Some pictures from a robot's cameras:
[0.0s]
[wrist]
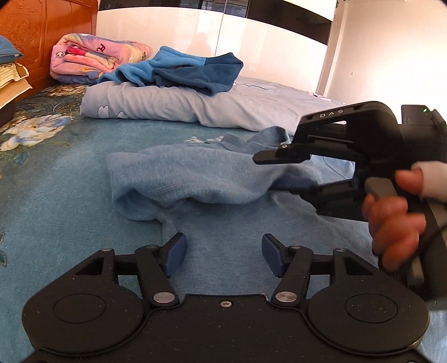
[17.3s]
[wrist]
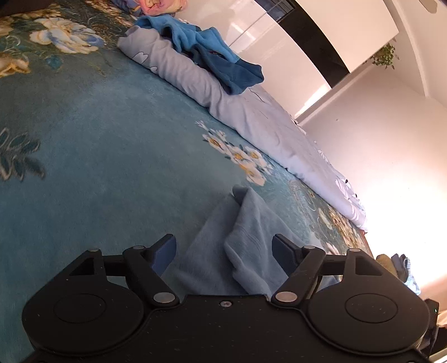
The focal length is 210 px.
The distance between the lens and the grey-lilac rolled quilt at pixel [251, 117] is 50.5 cm.
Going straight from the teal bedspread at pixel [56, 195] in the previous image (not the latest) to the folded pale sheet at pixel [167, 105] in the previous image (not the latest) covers 27.0 cm.
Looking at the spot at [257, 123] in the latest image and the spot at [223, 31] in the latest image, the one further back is the spot at [223, 31] in the latest image.
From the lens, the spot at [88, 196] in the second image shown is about 14.9 cm away.
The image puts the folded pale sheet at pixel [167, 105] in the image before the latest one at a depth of 37.0 cm.
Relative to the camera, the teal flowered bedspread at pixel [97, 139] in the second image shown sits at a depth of 19.1 cm.
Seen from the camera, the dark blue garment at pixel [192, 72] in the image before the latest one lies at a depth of 40.6 cm.
